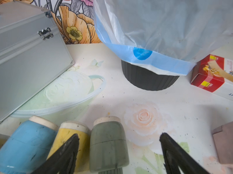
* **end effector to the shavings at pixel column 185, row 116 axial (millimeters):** 117
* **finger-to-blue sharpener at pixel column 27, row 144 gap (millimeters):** 146
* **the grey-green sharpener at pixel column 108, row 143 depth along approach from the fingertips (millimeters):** 24
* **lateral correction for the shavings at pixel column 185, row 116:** right
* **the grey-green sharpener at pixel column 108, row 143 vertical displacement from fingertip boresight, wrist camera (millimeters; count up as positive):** -41
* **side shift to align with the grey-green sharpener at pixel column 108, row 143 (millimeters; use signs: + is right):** -17
